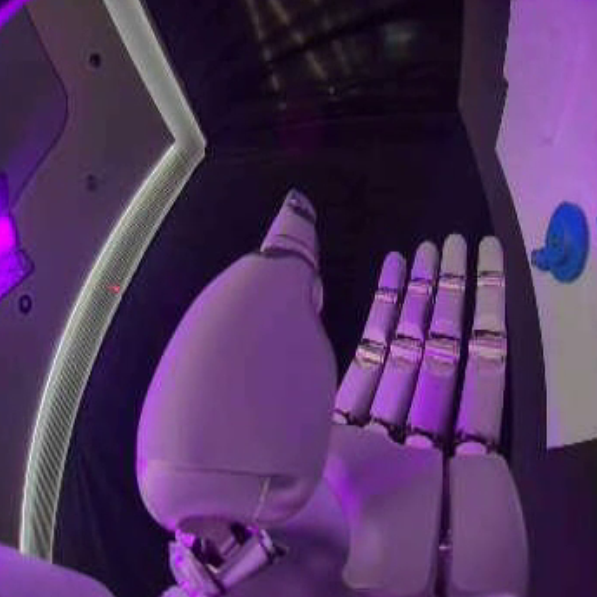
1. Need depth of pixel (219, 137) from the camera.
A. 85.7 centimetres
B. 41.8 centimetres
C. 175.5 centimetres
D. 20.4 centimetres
C.
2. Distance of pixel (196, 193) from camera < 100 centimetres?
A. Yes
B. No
B.
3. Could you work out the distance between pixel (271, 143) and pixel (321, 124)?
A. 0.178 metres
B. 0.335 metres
B.
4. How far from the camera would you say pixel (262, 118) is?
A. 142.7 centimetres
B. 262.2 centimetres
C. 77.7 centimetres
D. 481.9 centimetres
A.
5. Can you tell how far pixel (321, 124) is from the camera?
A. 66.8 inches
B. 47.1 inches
B.
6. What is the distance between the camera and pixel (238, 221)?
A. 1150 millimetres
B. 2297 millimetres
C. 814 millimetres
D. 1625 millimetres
A.
